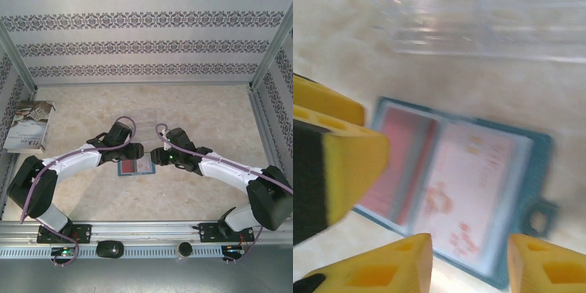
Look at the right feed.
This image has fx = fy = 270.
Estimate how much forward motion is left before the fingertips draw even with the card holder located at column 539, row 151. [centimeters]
8.2 centimetres
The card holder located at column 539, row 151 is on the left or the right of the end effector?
right
